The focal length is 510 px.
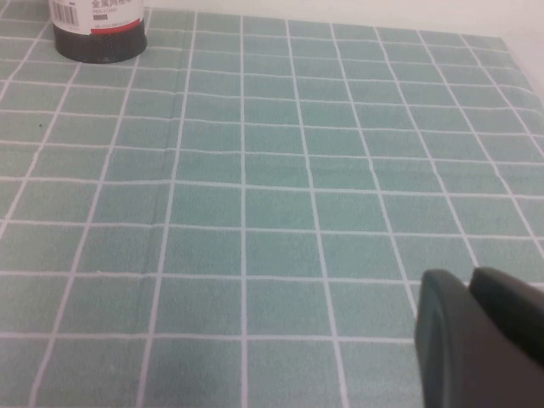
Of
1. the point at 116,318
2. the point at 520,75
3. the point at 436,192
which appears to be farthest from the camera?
the point at 520,75

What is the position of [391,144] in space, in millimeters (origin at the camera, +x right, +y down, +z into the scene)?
(102, -53, 412)

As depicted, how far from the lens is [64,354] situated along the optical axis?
24.9 centimetres

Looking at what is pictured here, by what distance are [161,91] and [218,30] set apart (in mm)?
136

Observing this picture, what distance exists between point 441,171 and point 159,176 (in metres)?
0.21

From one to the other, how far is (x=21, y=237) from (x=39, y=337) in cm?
7.2

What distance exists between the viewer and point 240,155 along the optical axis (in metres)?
0.38

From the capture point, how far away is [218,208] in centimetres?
33.6

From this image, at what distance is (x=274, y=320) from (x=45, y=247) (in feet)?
0.45

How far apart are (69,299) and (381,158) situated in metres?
0.24

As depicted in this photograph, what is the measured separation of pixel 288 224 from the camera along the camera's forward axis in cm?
33.1

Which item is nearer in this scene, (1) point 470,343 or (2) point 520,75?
(1) point 470,343

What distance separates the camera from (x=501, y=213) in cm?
36.2

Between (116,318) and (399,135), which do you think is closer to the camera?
(116,318)

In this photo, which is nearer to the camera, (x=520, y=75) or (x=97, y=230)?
(x=97, y=230)

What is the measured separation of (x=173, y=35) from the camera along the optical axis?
51.2 cm

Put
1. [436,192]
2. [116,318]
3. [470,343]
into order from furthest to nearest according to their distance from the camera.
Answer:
1. [436,192]
2. [116,318]
3. [470,343]

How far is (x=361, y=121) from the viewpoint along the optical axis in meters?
0.43

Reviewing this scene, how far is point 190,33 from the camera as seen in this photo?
52.0 cm

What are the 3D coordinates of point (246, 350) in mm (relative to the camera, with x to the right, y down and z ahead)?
(-9, 72, 260)

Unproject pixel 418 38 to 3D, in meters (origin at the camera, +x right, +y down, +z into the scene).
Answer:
(0.170, -0.189, 0.569)

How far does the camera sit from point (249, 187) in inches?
13.94

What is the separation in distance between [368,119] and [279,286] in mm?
203
